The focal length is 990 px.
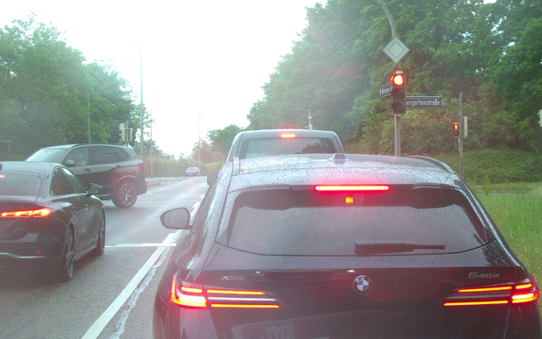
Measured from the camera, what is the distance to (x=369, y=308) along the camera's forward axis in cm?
419

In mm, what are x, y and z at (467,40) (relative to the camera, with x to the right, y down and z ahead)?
(12320, -8040, 62227)

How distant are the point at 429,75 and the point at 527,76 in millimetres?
8874

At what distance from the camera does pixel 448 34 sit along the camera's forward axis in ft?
200

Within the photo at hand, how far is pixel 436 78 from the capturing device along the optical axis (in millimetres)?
57368

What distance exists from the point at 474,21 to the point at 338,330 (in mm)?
57363

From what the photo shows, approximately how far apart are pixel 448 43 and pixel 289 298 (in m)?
59.4

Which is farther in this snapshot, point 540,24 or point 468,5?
point 468,5

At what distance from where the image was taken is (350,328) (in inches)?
163

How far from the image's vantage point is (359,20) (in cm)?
6958

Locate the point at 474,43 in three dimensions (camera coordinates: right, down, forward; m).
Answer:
(12.73, -7.81, 62.07)

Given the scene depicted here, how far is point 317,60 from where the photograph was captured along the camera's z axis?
70.8 m

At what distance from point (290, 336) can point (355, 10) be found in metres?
63.3

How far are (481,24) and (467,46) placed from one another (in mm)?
1854

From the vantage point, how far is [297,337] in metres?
4.14

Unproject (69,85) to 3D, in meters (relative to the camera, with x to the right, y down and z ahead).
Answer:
(-16.17, -6.69, 79.69)

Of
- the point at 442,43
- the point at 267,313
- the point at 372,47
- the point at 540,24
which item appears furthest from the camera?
the point at 372,47

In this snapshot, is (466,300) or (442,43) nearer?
(466,300)

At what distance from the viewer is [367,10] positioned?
216 feet

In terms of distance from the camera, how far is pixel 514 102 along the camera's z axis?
50791mm

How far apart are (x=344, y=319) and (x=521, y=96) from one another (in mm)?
48251

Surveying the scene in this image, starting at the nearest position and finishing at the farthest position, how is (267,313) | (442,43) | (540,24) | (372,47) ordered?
(267,313) → (540,24) → (442,43) → (372,47)

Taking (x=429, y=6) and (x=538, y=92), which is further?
(x=429, y=6)
